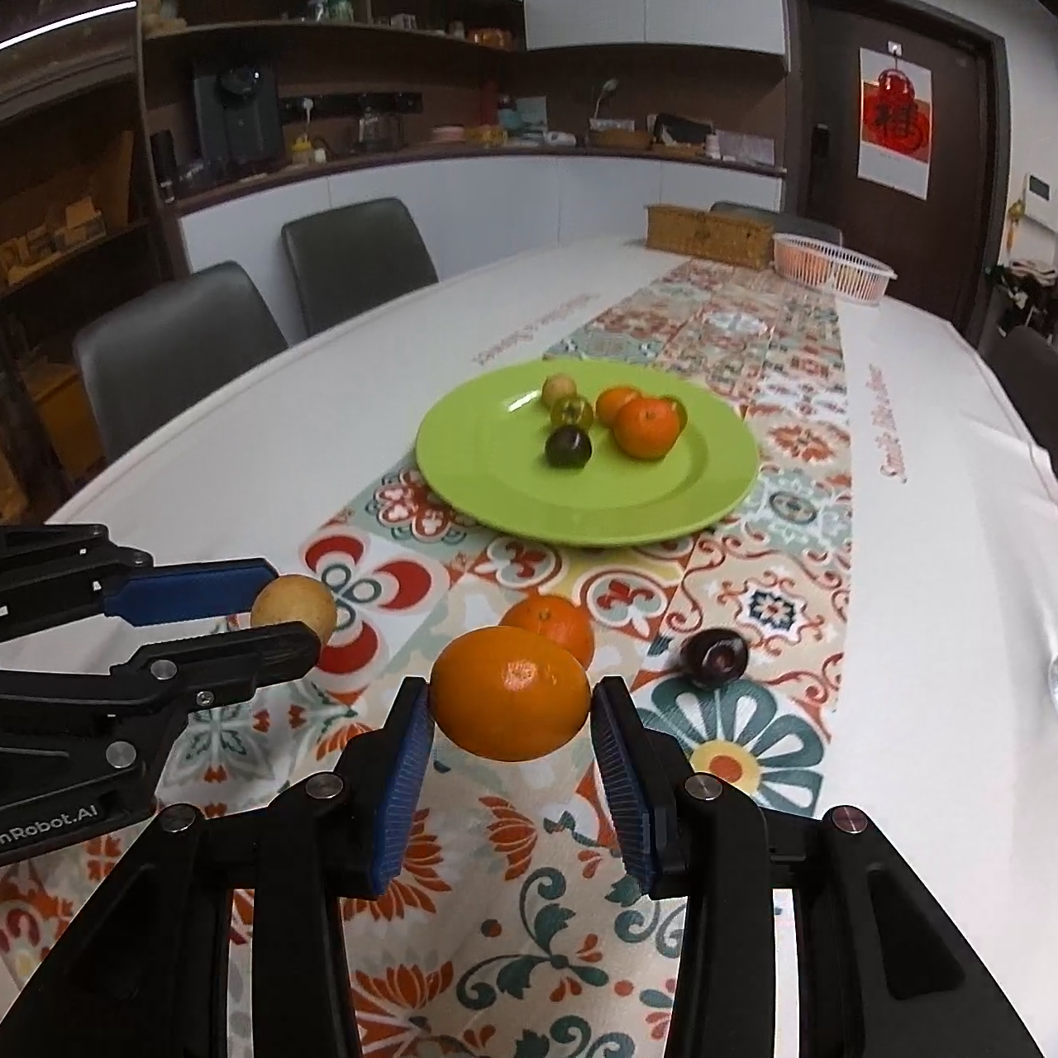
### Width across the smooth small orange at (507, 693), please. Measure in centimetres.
Roughly 3.6 centimetres.

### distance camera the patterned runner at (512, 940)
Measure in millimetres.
Roughly 134 millimetres.

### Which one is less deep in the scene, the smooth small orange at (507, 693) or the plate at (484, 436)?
The smooth small orange.

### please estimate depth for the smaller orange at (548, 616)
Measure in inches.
Roughly 7.6 inches.

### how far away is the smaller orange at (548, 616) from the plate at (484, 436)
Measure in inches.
Roughly 7.1 inches.

